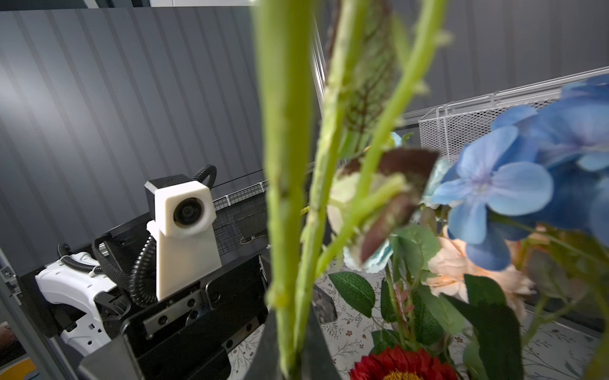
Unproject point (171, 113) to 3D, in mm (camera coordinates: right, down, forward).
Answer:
(-366, -203, 642)

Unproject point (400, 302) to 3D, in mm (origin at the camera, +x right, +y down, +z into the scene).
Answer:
(102, 105, 202)

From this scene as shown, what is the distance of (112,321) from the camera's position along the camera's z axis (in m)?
0.237

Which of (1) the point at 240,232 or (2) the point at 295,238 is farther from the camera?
(1) the point at 240,232

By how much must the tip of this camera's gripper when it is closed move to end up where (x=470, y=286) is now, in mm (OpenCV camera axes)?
(105, 5, 30)

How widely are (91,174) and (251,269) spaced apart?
639 millimetres

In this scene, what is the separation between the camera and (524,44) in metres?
0.393

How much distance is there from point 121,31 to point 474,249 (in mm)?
844

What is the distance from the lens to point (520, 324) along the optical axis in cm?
13.8

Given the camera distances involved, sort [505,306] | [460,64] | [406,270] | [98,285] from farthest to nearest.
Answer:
[460,64], [98,285], [406,270], [505,306]

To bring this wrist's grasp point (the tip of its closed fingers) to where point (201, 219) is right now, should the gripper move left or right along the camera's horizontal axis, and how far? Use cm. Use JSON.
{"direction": "left", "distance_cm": 6.8}

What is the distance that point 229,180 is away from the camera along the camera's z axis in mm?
726

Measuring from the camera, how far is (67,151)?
54.6cm

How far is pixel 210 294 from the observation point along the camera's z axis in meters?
0.162

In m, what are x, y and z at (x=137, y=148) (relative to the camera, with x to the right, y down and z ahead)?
(-0.445, -0.097, 0.610)

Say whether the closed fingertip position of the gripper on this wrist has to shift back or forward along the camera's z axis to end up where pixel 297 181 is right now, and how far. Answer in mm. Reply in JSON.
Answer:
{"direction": "back", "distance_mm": 45}

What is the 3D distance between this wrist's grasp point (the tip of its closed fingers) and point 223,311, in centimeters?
10.4

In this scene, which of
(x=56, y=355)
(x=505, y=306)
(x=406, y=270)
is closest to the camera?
(x=505, y=306)

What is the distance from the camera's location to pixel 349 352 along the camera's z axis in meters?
0.518

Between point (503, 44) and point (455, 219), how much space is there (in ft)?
1.741

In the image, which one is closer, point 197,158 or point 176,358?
point 176,358

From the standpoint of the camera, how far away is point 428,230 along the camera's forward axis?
0.175m

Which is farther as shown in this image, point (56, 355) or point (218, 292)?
point (56, 355)

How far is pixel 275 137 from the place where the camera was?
0.046 metres

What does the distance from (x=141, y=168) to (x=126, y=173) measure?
38 mm

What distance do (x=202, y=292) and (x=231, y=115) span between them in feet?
2.110

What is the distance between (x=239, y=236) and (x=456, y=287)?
0.656m
